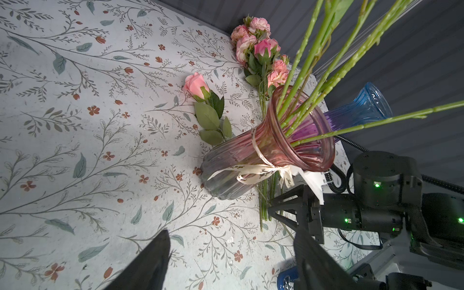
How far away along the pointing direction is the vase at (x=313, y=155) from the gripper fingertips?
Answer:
It's 4.1 inches.
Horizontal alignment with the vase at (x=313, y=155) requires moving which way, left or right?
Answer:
Right, that's it.
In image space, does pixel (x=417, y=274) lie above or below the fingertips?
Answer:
Pixel (x=417, y=274) appears below the fingertips in the picture.
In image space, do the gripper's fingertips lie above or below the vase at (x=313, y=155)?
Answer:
In the picture, the gripper's fingertips are below the vase at (x=313, y=155).
